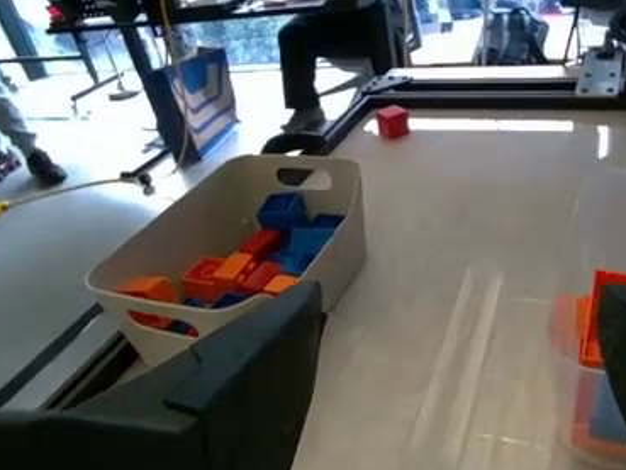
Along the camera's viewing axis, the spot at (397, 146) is 25.7 in out.
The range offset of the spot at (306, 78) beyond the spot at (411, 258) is 97.3 in.
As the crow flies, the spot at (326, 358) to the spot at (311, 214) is 6.1 in.
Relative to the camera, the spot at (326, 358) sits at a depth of 15.6 in.
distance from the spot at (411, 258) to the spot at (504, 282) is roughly 3.4 in
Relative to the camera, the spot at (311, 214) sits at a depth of 19.9 in.
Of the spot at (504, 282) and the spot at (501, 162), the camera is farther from the spot at (501, 162).
